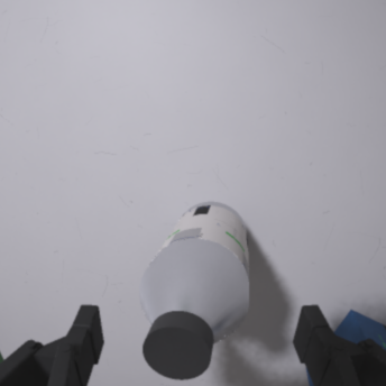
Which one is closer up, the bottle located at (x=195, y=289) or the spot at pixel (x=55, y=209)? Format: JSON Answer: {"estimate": "bottle located at (x=195, y=289)"}
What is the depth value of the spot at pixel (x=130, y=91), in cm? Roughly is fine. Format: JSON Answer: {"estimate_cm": 27}
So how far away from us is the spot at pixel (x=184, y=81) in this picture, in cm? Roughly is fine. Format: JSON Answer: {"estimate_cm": 26}
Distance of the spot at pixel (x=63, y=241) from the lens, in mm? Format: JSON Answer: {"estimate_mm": 304}
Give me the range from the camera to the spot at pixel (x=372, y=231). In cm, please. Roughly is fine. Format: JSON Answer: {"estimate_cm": 26}
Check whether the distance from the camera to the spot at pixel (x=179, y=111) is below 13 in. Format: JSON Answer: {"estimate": true}
